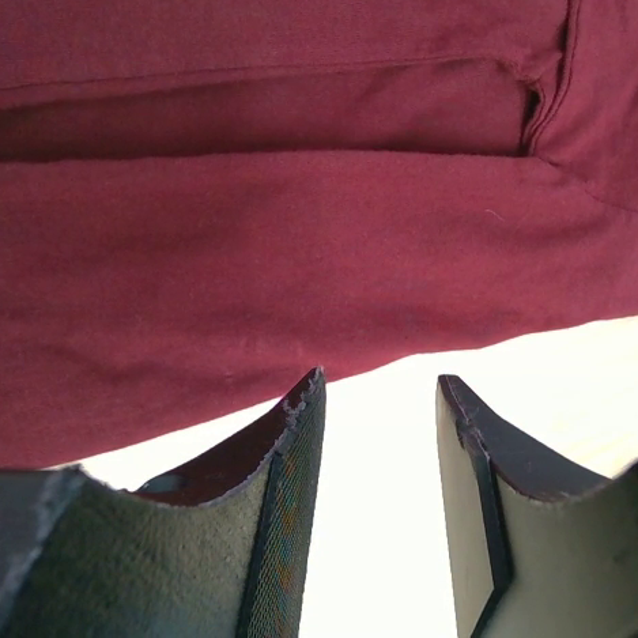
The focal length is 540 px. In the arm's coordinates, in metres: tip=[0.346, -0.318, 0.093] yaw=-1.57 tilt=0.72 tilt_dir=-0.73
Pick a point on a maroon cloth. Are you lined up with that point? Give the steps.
Maroon cloth: pixel (233, 188)
Spot straight below the gripper: (292, 304)
Gap right in the picture ≈ -0.019 m
Gap up in the picture ≈ 0.046 m
Picture right, in the arm's axes = (cos(yaw), sin(yaw)) = (cos(-1.57), sin(-1.57)) = (0.001, -1.000)
Picture up, in the arm's axes = (-sin(yaw), cos(yaw)) = (1.000, 0.001)
Move = gap right × picture right + gap up × picture up = -0.019 × (0.001, -1.000) + 0.046 × (1.000, 0.001) = (0.046, 0.019) m
Goal = tip + move = (0.346, -0.318) + (0.046, 0.019) = (0.392, -0.299) m
Length of the move = √(0.046² + 0.019²) = 0.050 m
Lined up (within 0.02 m)? 0.050 ≥ 0.02, so no
